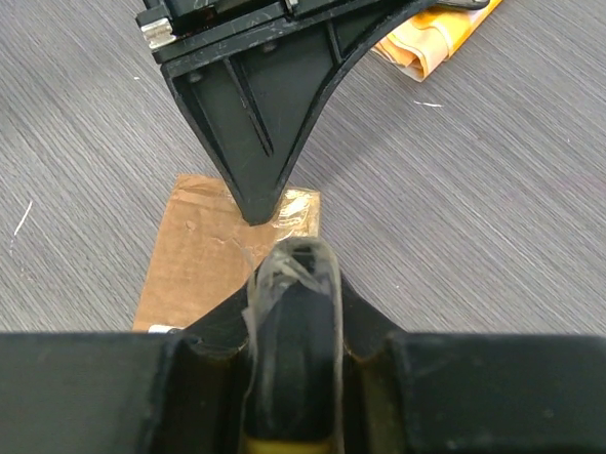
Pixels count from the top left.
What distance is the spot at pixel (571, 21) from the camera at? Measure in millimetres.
348 mm or so.
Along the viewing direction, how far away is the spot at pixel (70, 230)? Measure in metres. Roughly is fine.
That's 0.25 m.
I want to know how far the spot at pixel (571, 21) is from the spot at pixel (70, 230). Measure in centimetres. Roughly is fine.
approx 44 cm
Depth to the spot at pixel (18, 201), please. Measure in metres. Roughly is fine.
Approximately 0.26 m.
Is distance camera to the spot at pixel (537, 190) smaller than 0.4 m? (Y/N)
Y
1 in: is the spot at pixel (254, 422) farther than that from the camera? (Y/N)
Y
